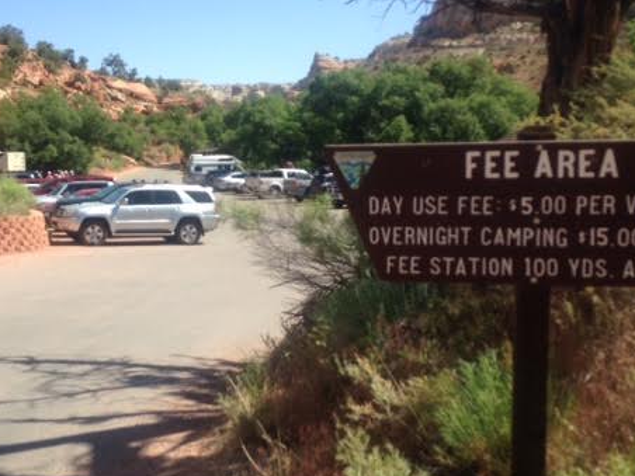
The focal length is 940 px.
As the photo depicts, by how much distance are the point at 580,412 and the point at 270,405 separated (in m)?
2.37

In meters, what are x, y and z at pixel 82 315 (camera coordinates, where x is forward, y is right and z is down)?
(12.66, -3.21, 1.05)

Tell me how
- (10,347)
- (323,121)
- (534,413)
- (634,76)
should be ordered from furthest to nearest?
(323,121)
(10,347)
(634,76)
(534,413)

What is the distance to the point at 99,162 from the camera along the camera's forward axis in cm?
7455

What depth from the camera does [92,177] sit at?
141 ft

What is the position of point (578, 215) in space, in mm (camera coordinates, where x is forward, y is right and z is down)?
(3539, 967, -84)

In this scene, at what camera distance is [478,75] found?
50.7m

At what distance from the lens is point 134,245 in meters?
26.3

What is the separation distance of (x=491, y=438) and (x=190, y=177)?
199 ft

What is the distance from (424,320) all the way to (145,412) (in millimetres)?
2964

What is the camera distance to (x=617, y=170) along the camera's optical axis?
3512 millimetres

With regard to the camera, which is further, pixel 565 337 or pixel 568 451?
pixel 565 337

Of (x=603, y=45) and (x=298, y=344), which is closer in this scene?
(x=298, y=344)

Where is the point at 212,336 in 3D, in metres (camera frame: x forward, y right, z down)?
(11.12, -1.25, 1.17)

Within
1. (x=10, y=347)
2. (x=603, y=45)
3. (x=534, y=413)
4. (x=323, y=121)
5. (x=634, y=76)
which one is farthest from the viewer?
(x=323, y=121)

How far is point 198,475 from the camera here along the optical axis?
591 centimetres

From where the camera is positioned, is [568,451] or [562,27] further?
[562,27]

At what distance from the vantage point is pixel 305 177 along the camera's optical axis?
5261 centimetres

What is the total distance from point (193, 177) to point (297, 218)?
185ft

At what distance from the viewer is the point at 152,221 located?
26230 mm

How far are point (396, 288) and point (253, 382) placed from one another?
135 cm

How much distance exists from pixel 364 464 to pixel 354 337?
2186 mm

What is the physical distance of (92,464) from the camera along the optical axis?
622 centimetres
